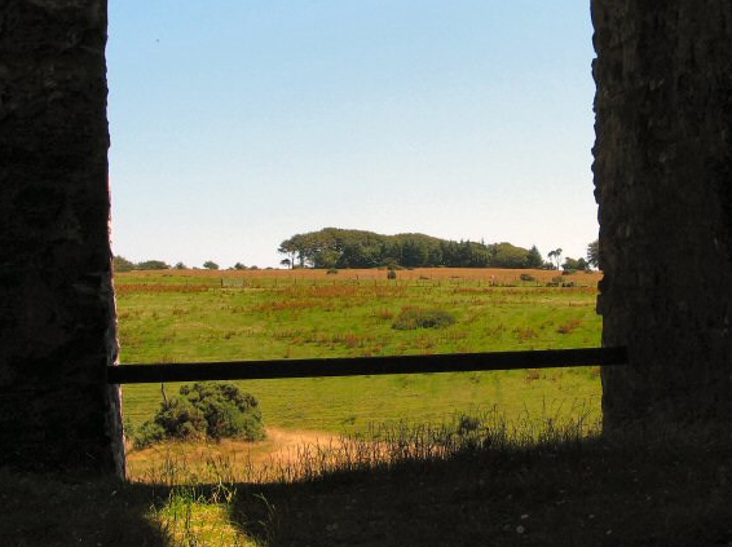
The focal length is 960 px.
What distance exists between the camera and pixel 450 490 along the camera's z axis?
4.22 metres

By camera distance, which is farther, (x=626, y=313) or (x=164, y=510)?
(x=626, y=313)

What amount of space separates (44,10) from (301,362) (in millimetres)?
2388

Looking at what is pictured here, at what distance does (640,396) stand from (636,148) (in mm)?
1559

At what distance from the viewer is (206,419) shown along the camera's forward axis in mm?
13411

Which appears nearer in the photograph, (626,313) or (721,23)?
(721,23)

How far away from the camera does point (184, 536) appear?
150 inches

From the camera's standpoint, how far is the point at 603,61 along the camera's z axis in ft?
21.0

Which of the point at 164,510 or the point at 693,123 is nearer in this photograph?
the point at 164,510

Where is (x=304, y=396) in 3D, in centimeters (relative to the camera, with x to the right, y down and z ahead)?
(-100, 201, 1576)

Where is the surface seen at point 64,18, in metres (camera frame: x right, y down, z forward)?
(-1.65, -1.39, 5.24)

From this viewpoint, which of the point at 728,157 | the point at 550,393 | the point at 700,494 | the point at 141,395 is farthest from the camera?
the point at 141,395

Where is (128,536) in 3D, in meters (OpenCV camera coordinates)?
(-0.93, 1.03, 3.79)

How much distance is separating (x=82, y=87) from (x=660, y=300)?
3.59 metres

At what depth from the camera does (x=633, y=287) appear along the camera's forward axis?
6.11 meters

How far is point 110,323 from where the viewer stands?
5373 millimetres

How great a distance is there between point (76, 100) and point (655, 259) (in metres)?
3.52

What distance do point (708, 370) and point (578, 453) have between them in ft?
4.17

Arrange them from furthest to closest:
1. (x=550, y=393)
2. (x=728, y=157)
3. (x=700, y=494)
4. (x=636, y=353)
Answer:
(x=550, y=393), (x=636, y=353), (x=728, y=157), (x=700, y=494)

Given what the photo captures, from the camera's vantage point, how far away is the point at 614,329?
6320mm

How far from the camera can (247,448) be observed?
12151 millimetres

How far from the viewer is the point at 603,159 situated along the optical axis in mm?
6430

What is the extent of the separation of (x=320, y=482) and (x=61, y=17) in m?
2.87
